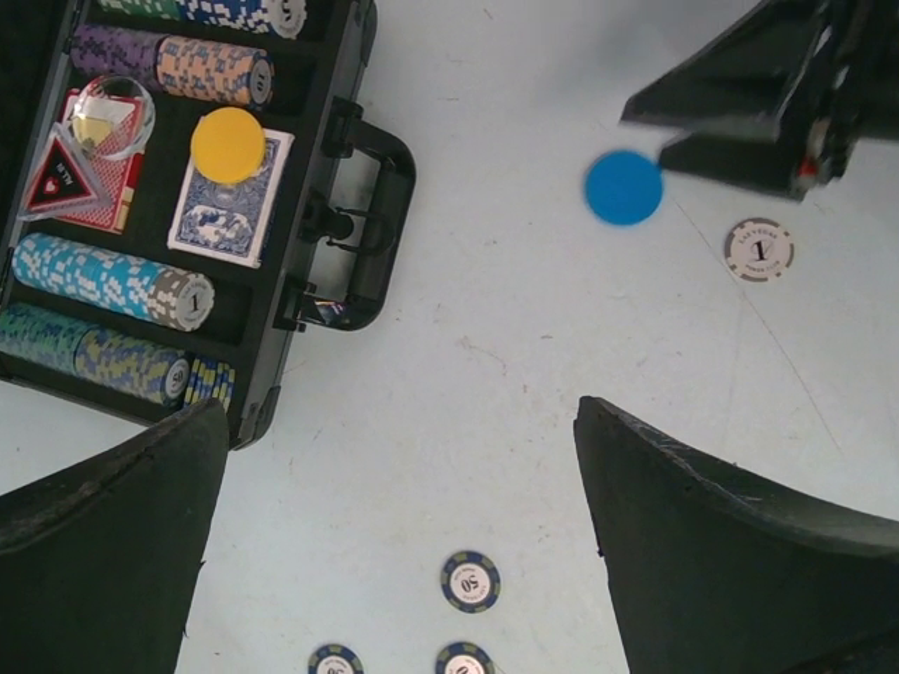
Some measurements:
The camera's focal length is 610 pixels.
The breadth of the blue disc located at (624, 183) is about 0.050 m.
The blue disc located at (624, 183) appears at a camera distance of 0.403 m.
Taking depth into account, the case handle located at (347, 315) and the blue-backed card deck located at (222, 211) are 0.106 m apart.
